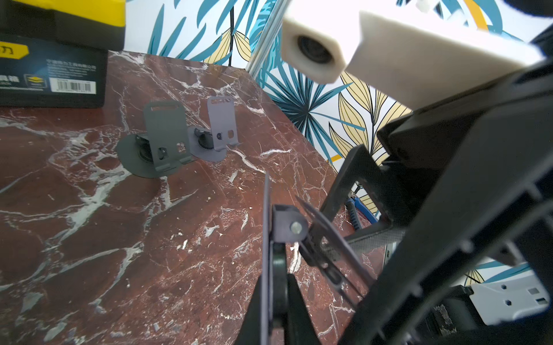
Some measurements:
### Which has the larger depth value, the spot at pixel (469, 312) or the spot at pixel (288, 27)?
Given the spot at pixel (469, 312) and the spot at pixel (288, 27), the farther one from the lens is the spot at pixel (469, 312).

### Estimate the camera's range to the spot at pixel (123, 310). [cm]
Measured from the camera, the spot at pixel (123, 310) is 18.9 centimeters away.

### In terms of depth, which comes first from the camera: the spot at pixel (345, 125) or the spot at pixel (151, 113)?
Looking at the spot at pixel (345, 125) and the spot at pixel (151, 113), the camera sits closer to the spot at pixel (151, 113).

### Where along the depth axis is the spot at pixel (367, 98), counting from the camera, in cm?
The image puts the spot at pixel (367, 98) at a depth of 56.7 centimeters.

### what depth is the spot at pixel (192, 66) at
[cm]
The depth at the spot at pixel (192, 66) is 51.6 centimeters.

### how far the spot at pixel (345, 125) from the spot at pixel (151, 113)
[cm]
A string stretched from the spot at pixel (345, 125) to the spot at pixel (151, 113) would measure 54.3 centimeters.

